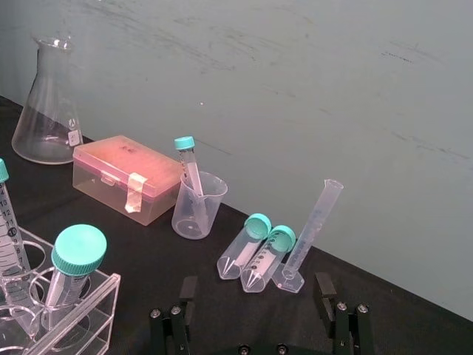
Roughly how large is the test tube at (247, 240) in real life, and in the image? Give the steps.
Actual span ≈ 8.4 cm
Endpoints: (221, 278), (265, 216)
Span in the image = sqrt((265 - 221)^2 + (278 - 216)^2) = 76 px
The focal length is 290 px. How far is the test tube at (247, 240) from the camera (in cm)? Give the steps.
Depth = focal length * actual span / span in the image = 290 * 8.4 / 76 = 32.1 cm
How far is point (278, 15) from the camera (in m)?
0.567
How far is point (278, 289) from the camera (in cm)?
32.4
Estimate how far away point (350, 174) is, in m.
0.617
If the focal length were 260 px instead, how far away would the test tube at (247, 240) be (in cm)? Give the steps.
Depth = focal length * actual span / span in the image = 260 * 8.4 / 76 = 28.7 cm
